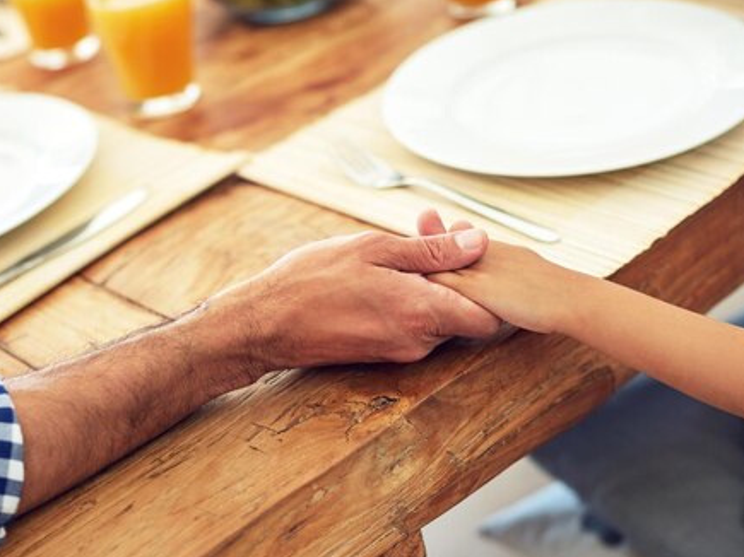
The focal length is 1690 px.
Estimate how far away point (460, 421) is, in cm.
98.6
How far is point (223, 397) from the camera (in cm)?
102.5
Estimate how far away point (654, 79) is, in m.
1.190
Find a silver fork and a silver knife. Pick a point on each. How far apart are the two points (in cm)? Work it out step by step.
Silver fork: at (395, 178), depth ≈ 116.1 cm
Silver knife: at (14, 270), depth ≈ 115.5 cm
Offset in the image plane ≈ 26.8 cm
Depth offset = 116.1 - 115.5 = 0.6 cm
Distance = √(offset in the image plane² + depth offset²) = √(26.8² + 0.6²) = 26.8 cm
